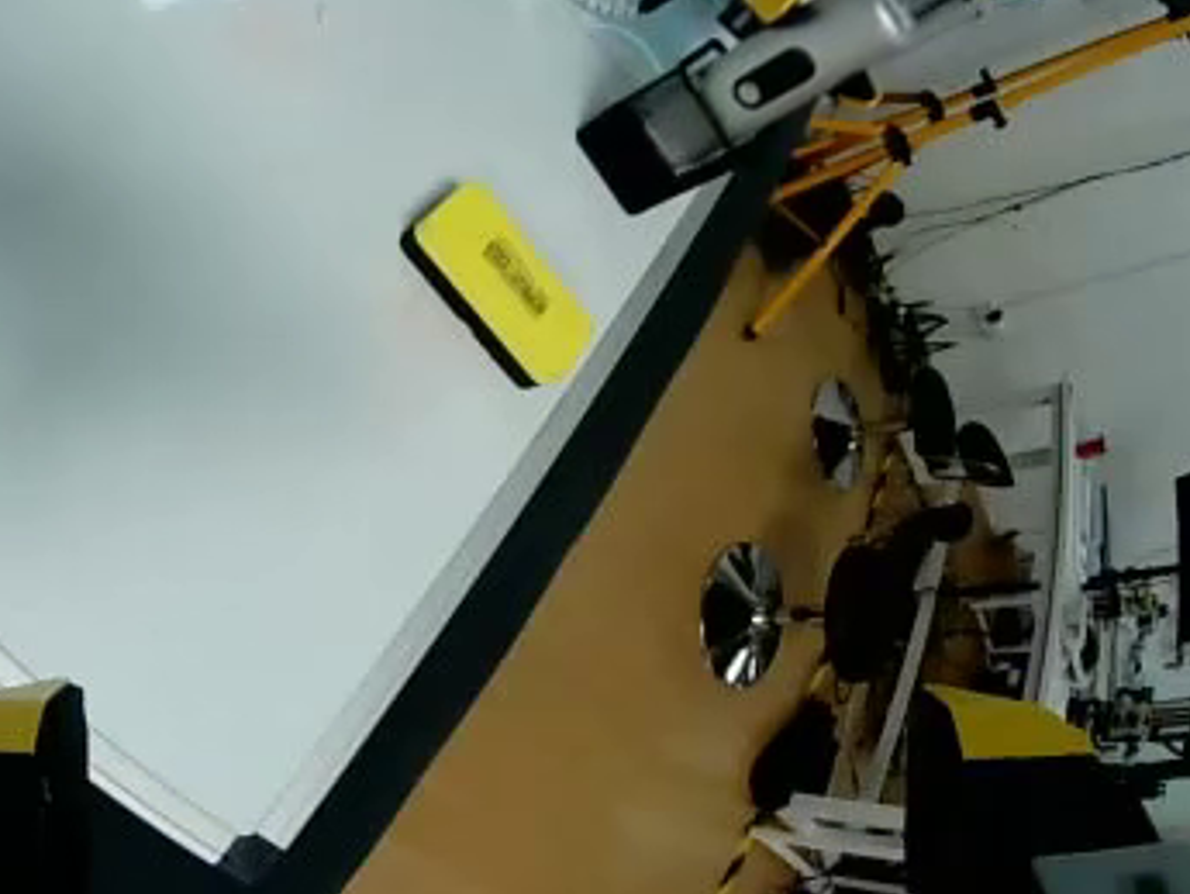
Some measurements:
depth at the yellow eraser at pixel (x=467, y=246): 36.2 cm
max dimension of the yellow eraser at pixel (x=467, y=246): 10.9 cm
